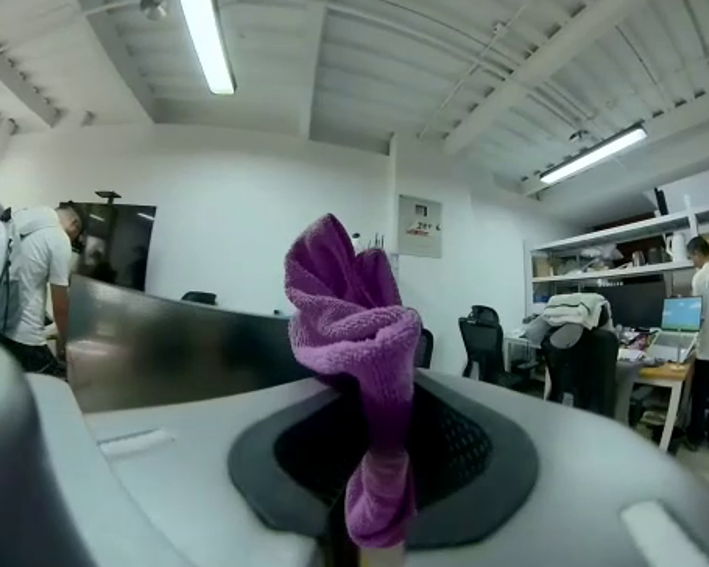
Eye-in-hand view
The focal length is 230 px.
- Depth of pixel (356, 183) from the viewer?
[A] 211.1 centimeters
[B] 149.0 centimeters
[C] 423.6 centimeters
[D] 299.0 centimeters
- [A] 211.1 centimeters
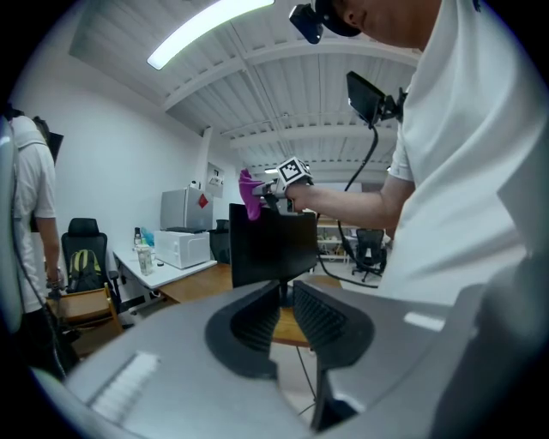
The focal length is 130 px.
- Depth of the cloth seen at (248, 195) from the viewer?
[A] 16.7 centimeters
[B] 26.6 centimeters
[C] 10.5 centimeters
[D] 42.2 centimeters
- [D] 42.2 centimeters
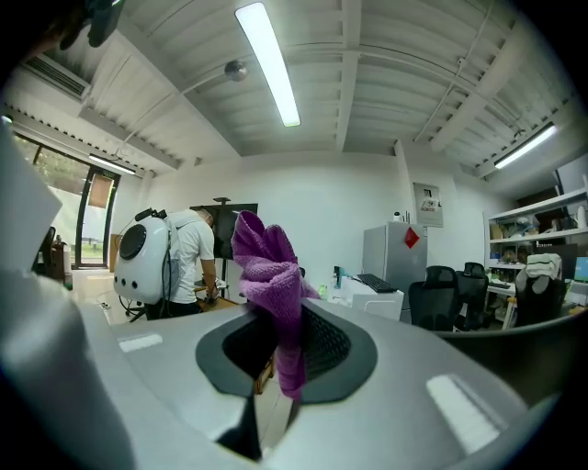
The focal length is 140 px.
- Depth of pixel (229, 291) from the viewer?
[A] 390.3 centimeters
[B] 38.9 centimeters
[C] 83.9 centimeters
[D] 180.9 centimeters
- [D] 180.9 centimeters
